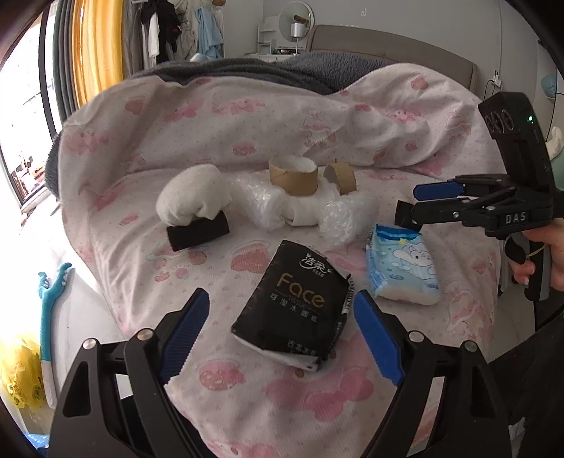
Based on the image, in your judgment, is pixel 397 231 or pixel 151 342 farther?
pixel 397 231

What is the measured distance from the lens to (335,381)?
0.334 ft

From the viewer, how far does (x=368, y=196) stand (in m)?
0.18

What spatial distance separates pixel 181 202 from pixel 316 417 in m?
0.17

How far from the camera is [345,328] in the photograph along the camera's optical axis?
124mm

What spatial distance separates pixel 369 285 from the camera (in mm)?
146

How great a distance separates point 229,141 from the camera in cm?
26.7

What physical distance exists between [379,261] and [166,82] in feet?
1.17

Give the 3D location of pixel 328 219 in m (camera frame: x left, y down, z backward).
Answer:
(-0.037, -0.011, -0.163)

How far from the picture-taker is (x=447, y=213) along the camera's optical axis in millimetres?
130

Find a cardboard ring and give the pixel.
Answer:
[292,176]

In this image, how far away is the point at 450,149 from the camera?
0.838ft

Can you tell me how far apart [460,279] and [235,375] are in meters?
0.20

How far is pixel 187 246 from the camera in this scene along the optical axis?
0.535ft

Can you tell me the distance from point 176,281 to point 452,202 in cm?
22.4

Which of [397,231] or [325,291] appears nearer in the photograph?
[325,291]

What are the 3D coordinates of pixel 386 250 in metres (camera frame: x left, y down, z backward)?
(-0.085, 0.014, -0.159)
